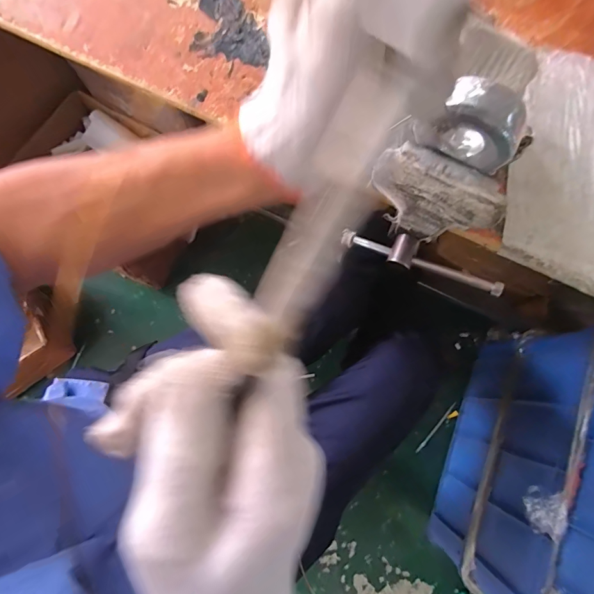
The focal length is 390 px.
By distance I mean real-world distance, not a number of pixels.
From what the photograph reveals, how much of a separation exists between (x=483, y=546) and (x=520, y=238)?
0.727m

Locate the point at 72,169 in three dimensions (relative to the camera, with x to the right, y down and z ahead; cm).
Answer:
(-14.0, -7.9, 24.2)

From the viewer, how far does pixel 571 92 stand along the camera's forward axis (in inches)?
18.62

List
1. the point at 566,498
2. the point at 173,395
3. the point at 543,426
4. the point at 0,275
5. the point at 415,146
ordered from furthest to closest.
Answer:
the point at 543,426, the point at 566,498, the point at 415,146, the point at 0,275, the point at 173,395

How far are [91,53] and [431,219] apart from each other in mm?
443

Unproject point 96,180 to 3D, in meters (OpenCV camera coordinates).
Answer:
(-0.122, -0.071, 0.238)

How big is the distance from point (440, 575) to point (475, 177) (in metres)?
1.139

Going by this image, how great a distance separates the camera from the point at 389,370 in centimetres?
52.9

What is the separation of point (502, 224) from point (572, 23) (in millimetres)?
294

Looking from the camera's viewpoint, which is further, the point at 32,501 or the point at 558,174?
the point at 558,174

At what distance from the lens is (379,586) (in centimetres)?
102.7

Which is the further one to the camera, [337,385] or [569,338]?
[569,338]

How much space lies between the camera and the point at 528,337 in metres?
0.932

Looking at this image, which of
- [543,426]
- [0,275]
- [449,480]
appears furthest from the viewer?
[449,480]

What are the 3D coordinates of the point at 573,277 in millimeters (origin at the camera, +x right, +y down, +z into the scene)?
(306, -22, 431)

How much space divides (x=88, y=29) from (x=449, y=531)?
4.100 feet

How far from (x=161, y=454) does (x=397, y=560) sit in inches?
45.59

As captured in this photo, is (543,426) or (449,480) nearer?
(543,426)

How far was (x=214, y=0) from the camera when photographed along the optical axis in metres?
0.480

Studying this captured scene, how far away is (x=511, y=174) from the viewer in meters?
0.449

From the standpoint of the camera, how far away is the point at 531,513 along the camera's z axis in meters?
0.663

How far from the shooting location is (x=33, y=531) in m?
0.257

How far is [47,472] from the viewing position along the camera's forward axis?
0.294 meters
